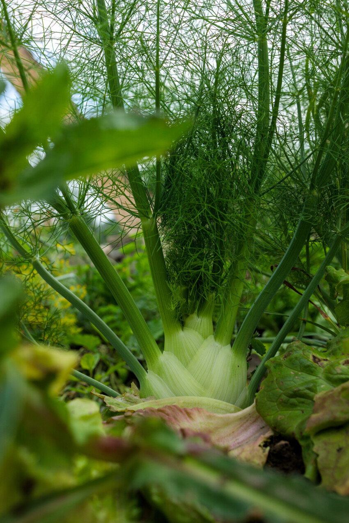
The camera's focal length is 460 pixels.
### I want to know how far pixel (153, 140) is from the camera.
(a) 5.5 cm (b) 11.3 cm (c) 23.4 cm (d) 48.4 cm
c

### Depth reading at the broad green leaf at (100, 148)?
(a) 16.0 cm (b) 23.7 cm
b

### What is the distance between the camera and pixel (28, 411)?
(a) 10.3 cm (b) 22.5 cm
b

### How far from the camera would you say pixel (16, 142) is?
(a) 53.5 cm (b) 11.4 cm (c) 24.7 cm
c

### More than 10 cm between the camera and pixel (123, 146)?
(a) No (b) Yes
b

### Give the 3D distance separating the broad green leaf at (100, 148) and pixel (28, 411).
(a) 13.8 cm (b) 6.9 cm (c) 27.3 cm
a

